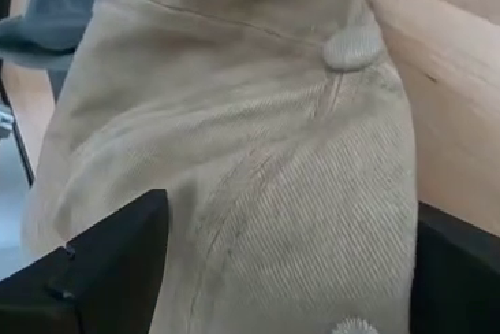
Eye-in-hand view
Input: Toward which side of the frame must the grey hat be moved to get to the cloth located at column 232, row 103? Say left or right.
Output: right
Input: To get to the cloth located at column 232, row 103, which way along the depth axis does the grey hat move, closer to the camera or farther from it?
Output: closer
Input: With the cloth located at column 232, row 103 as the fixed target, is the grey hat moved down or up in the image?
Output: down
